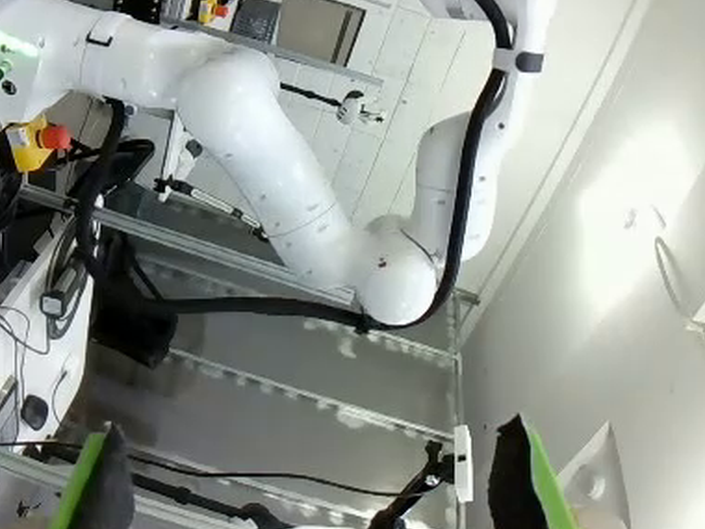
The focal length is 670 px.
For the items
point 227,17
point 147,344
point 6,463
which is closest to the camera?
point 6,463

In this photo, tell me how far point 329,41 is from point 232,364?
5.455ft

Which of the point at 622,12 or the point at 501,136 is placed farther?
the point at 622,12

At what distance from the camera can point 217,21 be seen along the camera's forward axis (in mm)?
2022

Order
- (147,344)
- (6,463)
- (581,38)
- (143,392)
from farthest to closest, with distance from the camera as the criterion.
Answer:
1. (581,38)
2. (143,392)
3. (147,344)
4. (6,463)

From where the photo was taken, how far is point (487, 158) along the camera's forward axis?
799 millimetres

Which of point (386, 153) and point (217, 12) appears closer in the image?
point (217, 12)

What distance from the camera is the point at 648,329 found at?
242.1 centimetres

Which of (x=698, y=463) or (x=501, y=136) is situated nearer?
(x=501, y=136)

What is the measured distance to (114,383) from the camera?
9.937ft

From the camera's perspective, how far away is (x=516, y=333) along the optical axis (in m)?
3.67

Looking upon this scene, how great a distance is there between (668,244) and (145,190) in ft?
6.45

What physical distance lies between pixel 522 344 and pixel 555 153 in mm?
1095

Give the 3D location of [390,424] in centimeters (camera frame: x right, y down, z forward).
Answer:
(20.4, 81.5, 338.5)

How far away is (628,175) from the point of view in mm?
2947

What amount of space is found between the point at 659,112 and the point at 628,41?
2.256 ft

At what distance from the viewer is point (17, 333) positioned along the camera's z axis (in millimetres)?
961

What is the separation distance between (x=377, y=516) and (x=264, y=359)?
2.81 metres

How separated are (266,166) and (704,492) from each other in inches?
69.20

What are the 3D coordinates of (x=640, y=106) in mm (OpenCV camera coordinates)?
(1407, -751, 2997)

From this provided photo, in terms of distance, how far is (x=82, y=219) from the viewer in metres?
1.12

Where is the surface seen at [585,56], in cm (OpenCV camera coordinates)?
(128.3, -111.5, 339.8)

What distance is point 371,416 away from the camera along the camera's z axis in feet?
11.00
